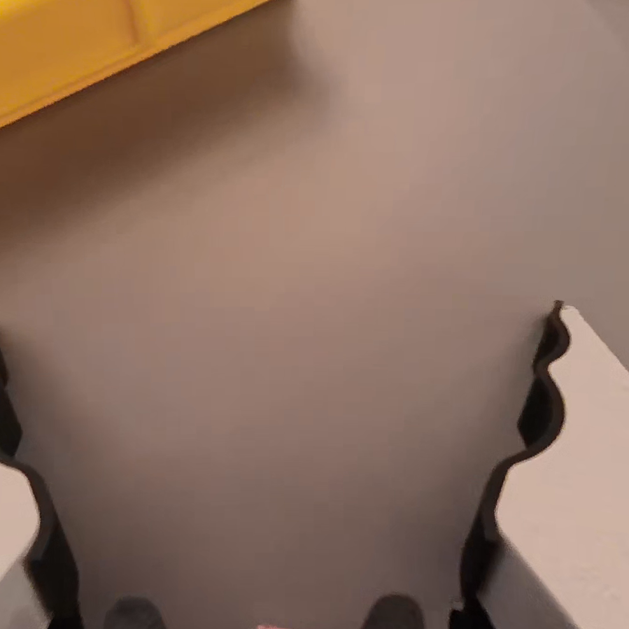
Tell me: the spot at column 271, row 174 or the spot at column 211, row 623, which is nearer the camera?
the spot at column 211, row 623
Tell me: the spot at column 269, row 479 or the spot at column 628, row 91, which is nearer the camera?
the spot at column 269, row 479
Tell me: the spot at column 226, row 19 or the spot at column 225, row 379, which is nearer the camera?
the spot at column 225, row 379
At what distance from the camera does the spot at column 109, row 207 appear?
147 mm
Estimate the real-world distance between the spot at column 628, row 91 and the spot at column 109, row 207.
162 mm
